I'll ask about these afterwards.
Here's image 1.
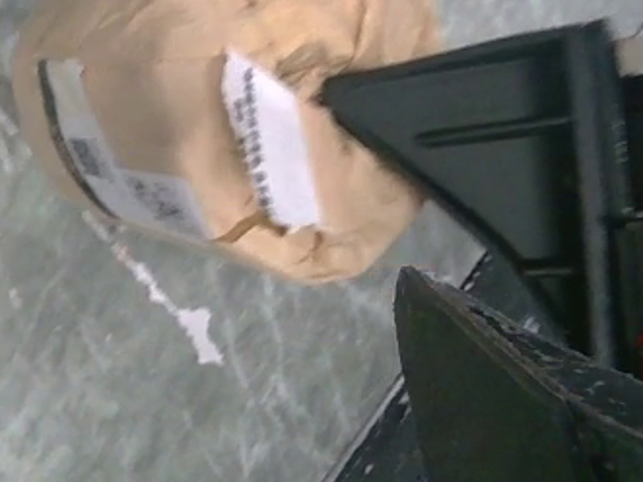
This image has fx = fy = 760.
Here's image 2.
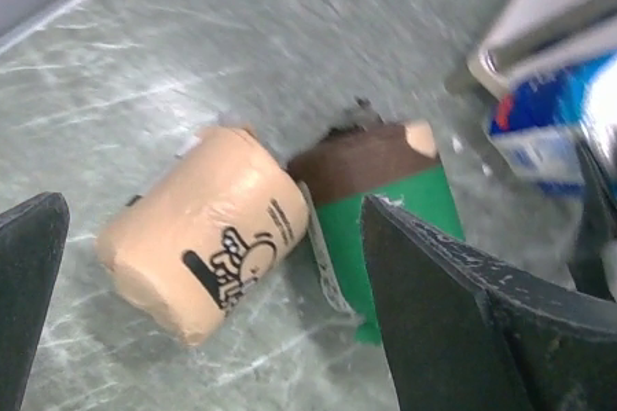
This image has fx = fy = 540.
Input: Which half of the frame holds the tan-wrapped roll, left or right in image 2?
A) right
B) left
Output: B) left
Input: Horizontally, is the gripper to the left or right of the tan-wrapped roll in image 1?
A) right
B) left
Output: A) right
